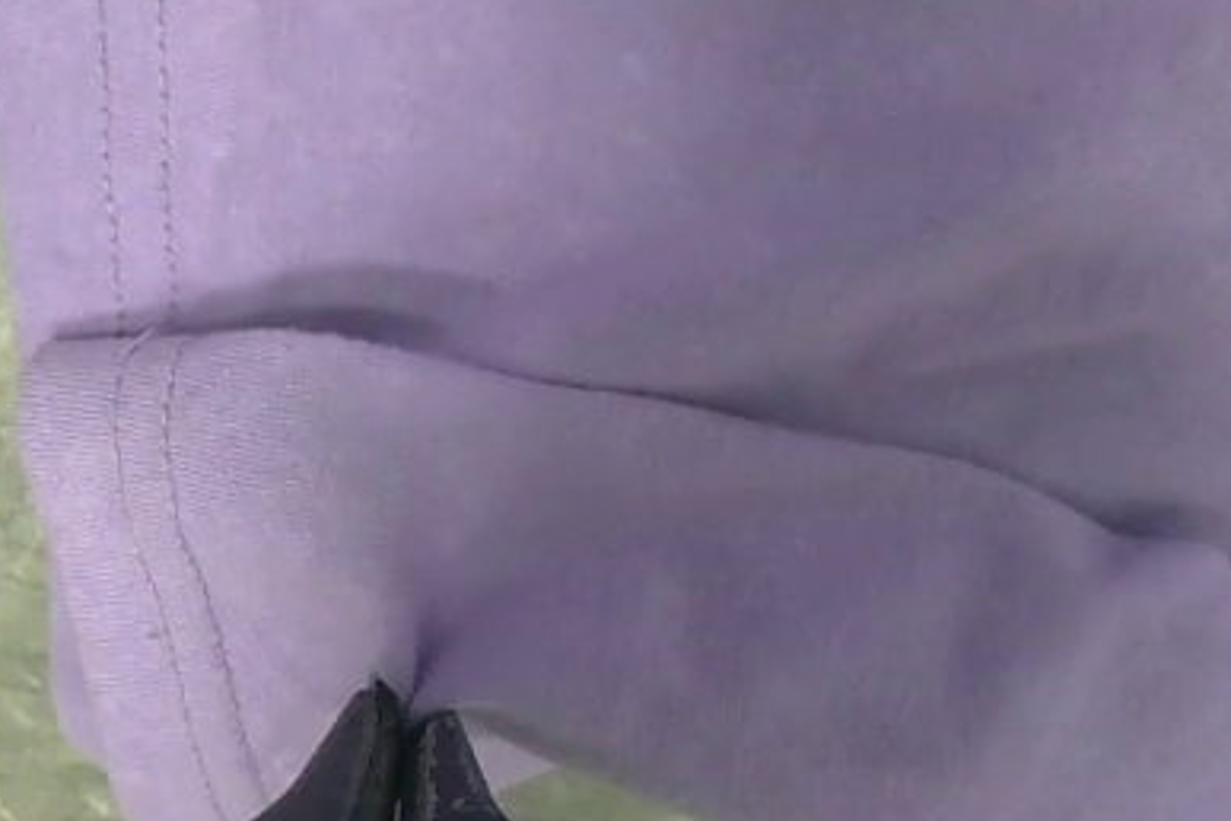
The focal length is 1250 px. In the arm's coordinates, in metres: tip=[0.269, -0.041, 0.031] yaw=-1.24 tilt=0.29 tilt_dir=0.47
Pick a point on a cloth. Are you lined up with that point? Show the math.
Cloth: at (806, 313)
Spot straight below the gripper: (416, 679)
Gap right in the picture ≈ 0.042 m
Gap up in the picture ≈ 0.047 m
Picture right, in the arm's axes = (cos(yaw), sin(yaw)) = (cos(-1.24), sin(-1.24)) = (0.325, -0.946)
Picture up, in the arm's axes = (-sin(yaw), cos(yaw)) = (0.946, 0.325)
Move = gap right × picture right + gap up × picture up = 0.042 × (0.325, -0.946) + 0.047 × (0.946, 0.325) = (0.058, -0.024) m
New position = tip + move = (0.269, -0.041) + (0.058, -0.024) = (0.327, -0.065) m
Length of the move = √(0.058² + (-0.024)²) = 0.063 m
Lined up (within 0.02 m)? 0.063 ≥ 0.02, so no
